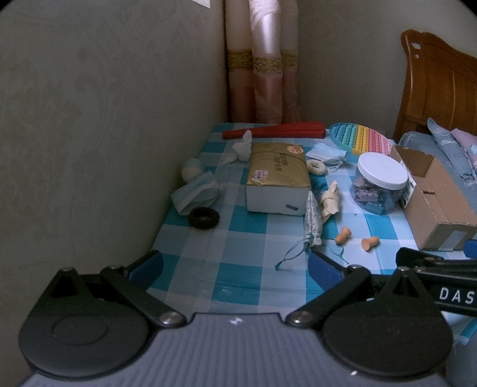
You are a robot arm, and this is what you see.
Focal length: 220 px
**Is the blue face mask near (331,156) closer to the left or right edge of the photo?**
right

**If you stood opposite the camera facing the lens, which side is the blue face mask on, right or left?**
left

